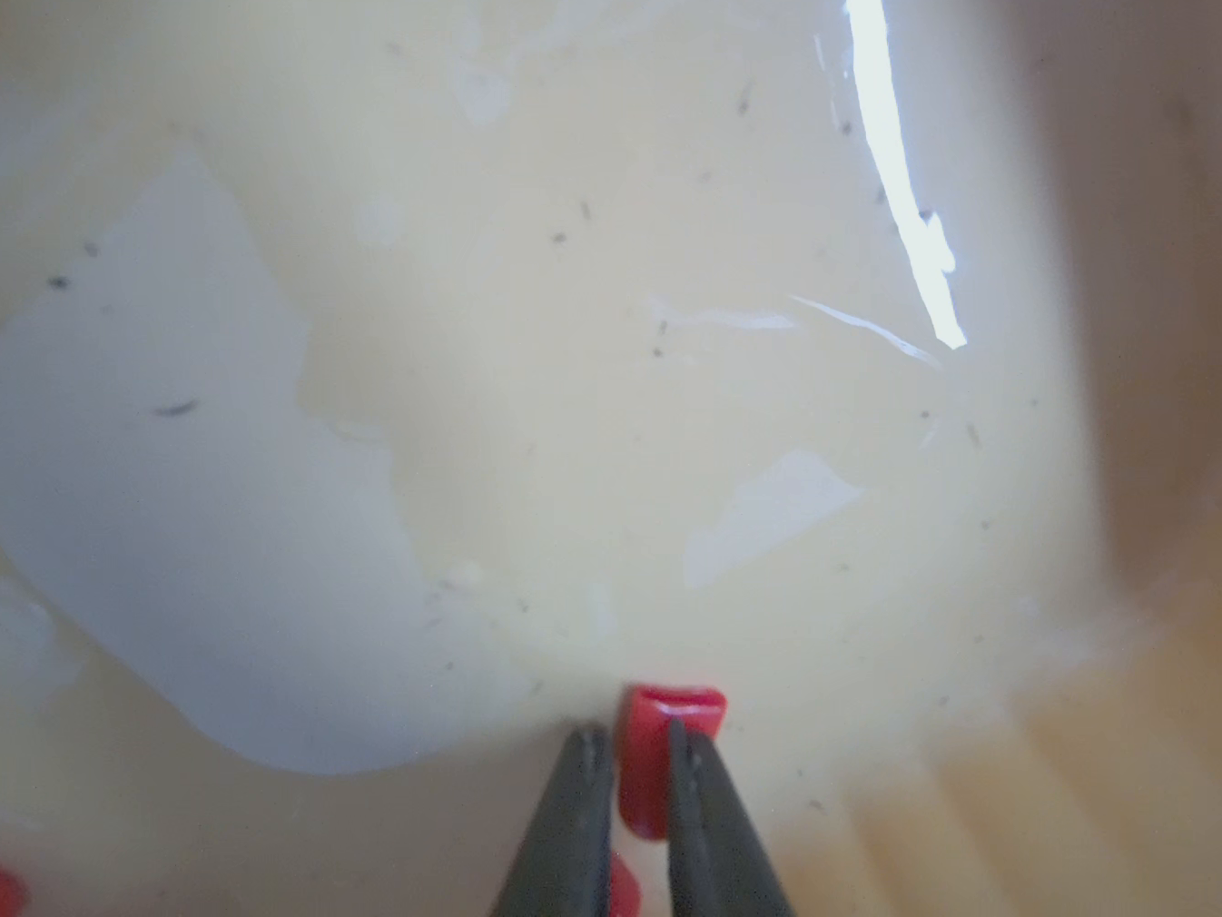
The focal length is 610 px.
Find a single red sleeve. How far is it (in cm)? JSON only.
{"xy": [673, 706], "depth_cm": 8.4}
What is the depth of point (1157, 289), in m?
0.07
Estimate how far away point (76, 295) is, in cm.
6.1
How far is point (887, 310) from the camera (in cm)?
7.2
